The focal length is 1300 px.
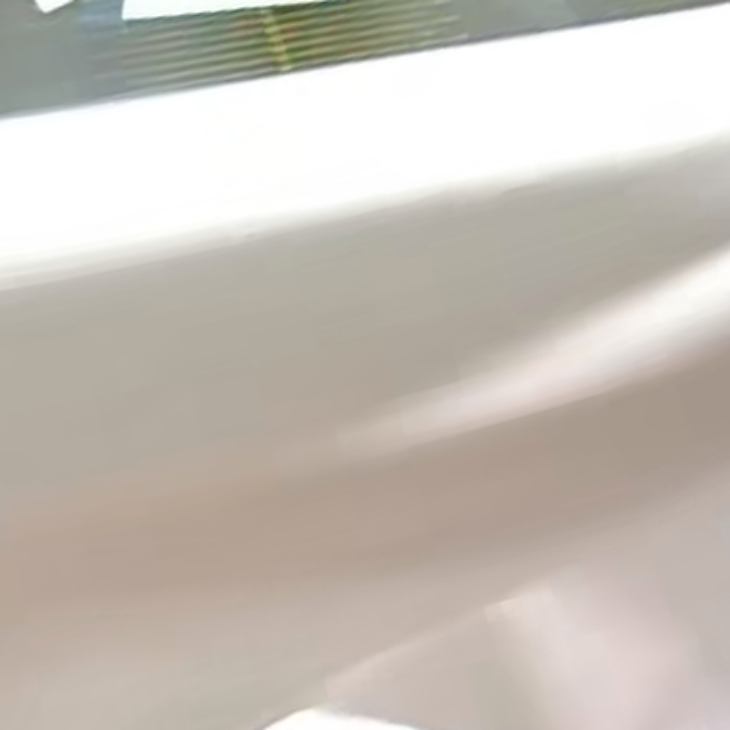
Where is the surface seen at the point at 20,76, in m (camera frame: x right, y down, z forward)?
(-0.254, -0.213, 0.943)

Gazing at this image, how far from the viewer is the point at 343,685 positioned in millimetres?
506

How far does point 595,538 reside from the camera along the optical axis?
18.44 inches

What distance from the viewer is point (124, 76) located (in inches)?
37.48

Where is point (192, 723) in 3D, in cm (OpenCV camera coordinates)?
(-6.7, 13.8, 50.1)

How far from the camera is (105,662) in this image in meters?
0.461

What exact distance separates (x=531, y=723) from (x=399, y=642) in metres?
0.066

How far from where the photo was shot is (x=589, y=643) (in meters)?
0.500

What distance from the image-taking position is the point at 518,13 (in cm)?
104.1

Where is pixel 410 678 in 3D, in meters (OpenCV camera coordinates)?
(0.017, 0.122, 0.510)

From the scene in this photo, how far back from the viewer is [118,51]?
0.961 m

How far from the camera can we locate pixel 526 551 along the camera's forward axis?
1.567 ft

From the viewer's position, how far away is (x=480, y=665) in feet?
1.672
